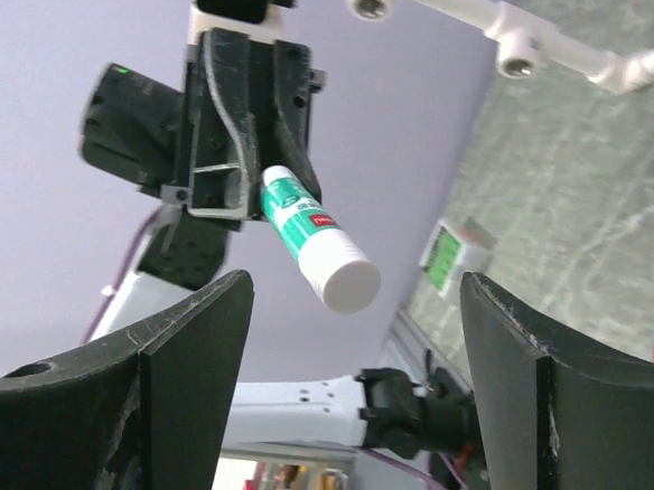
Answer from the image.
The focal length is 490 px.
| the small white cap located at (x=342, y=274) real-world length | 28 mm |
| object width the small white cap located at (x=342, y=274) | 19 mm |
